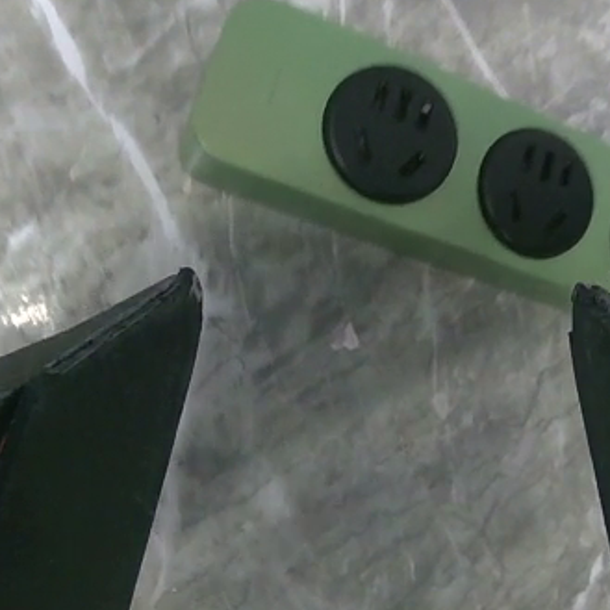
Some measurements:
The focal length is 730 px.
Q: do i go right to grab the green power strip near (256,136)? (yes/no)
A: no
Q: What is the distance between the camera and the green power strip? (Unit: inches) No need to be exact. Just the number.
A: 7
